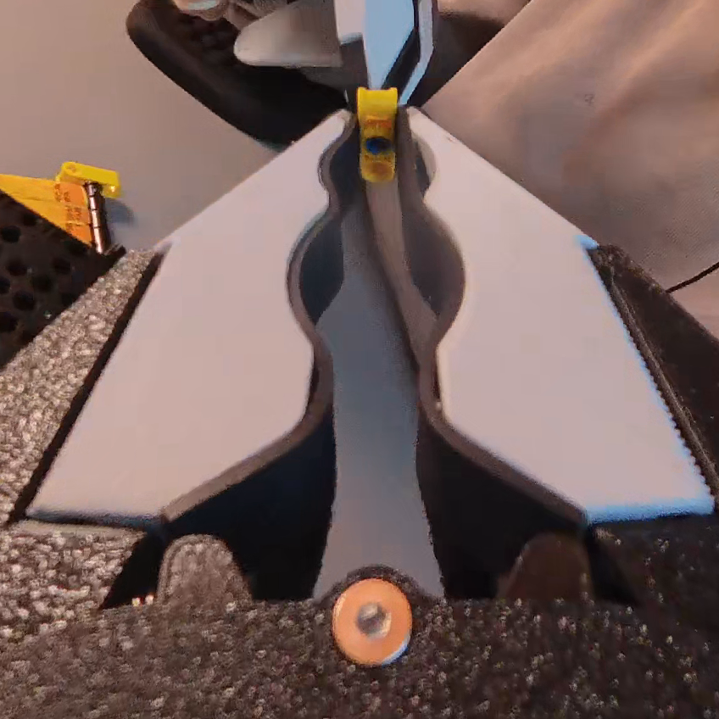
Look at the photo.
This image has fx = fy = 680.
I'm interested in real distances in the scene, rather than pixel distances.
measured distance the spot at pixel (76, 247) to the spot at pixel (659, 90): 235 mm
lens-to-spot at pixel (659, 90) distance: 266 mm
the spot at pixel (76, 247) camera depth: 206 mm
the spot at pixel (330, 287) minus the spot at pixel (274, 467) depth: 33 mm
estimated 3D distance, the spot at pixel (470, 546) to the spot at pixel (274, 467): 25 mm
nearest to cam (the spot at pixel (398, 628)|the spot at pixel (470, 546)): the spot at pixel (398, 628)
